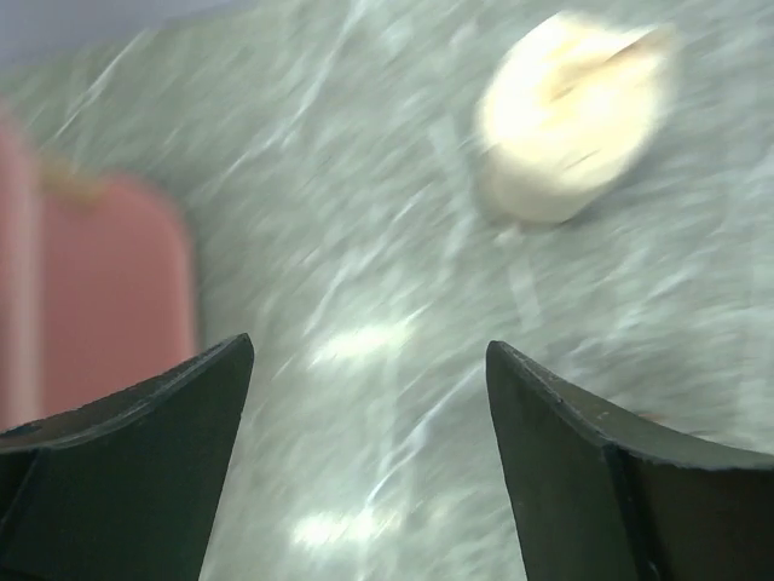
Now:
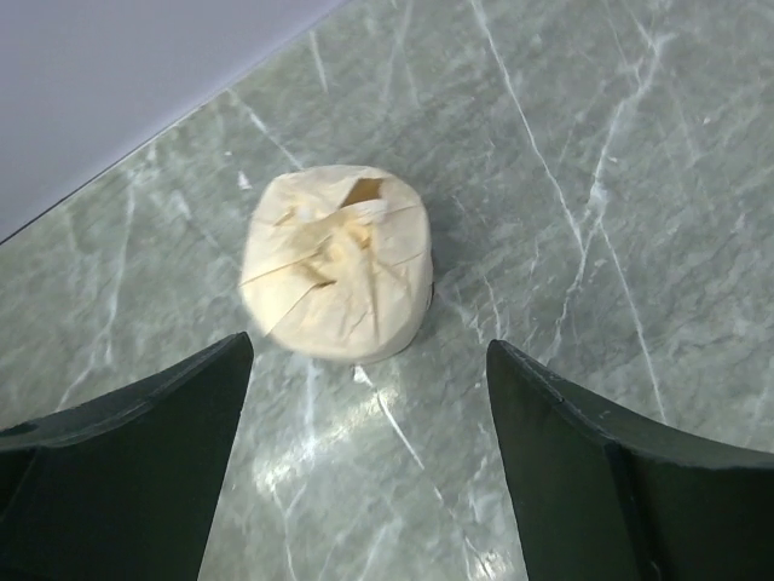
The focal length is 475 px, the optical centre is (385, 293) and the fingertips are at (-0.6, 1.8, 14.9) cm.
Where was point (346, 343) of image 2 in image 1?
[559, 175]
